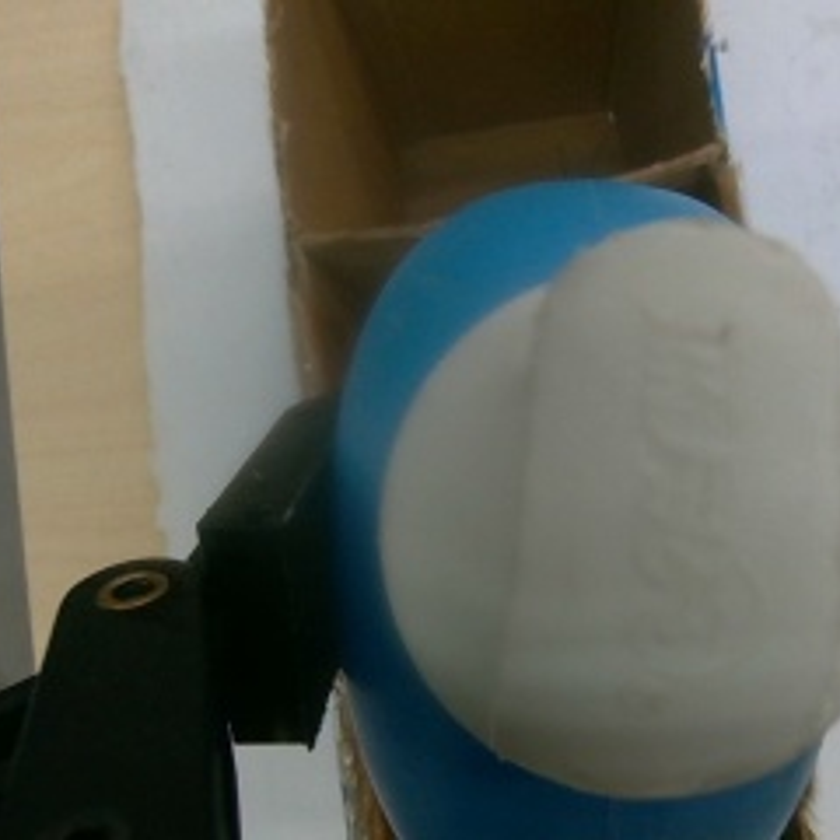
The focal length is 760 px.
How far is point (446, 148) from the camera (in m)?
0.333
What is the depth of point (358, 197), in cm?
24.1
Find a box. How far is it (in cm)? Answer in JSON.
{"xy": [491, 120], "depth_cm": 32.5}
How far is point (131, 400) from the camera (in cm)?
36.5
